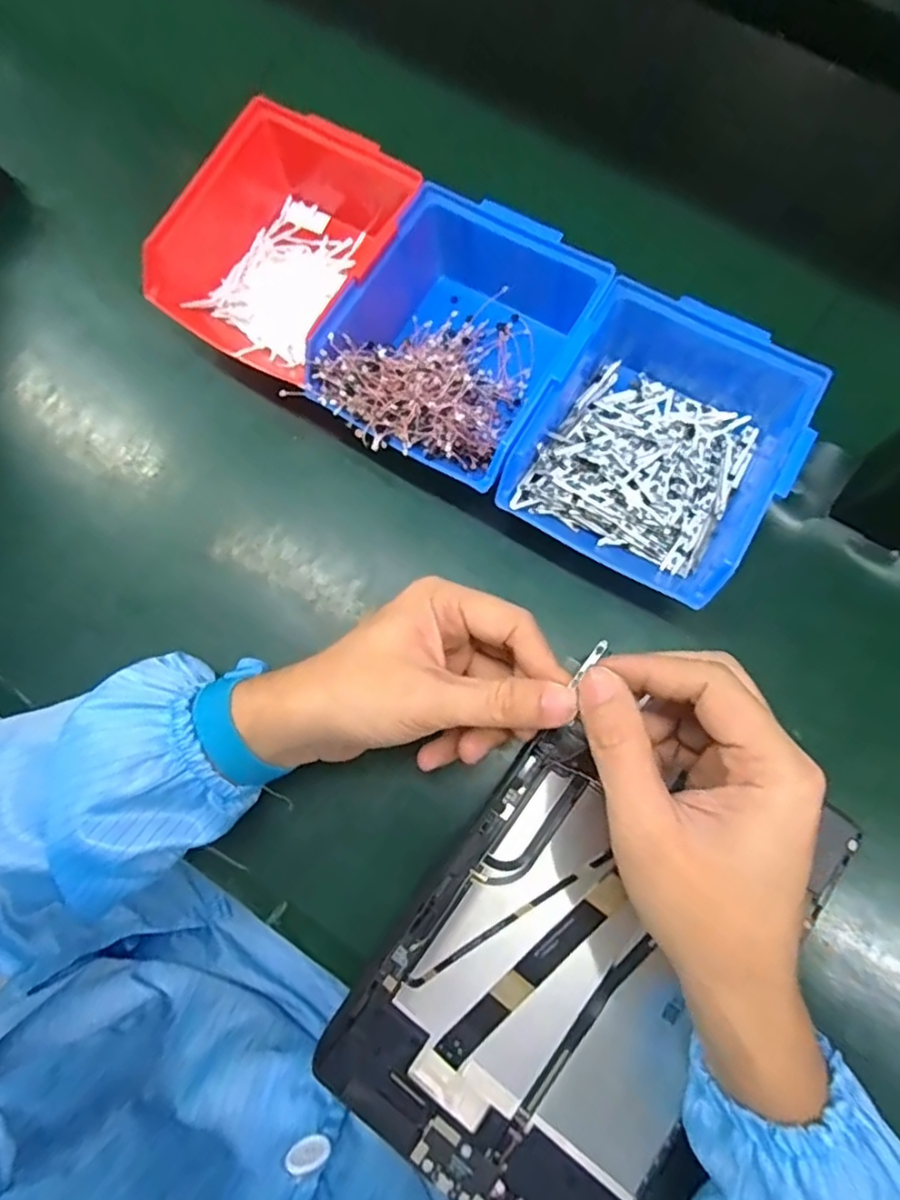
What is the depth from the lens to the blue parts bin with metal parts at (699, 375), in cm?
34.9
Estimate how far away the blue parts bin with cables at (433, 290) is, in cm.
35.5
